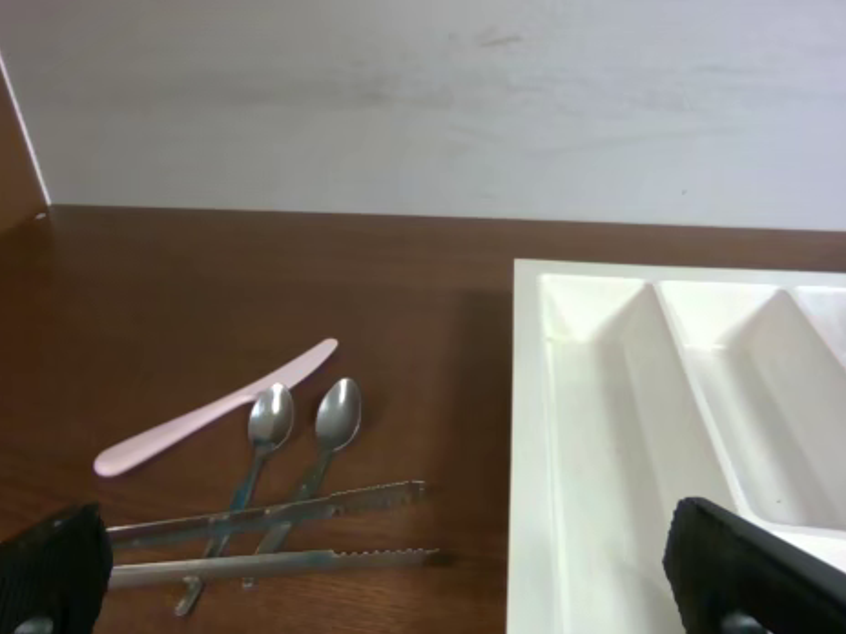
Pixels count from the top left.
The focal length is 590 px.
Question: How should I move, left or right, to get my gripper in line with the tray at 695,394?
(A) left
(B) right
Answer: B

Question: State whether the knife at 128,452 appears left or right of the gripper.
(A) right
(B) left
Answer: B

Question: what is distance of the tray to the camera
(A) 0.625 m
(B) 0.301 m
Answer: B

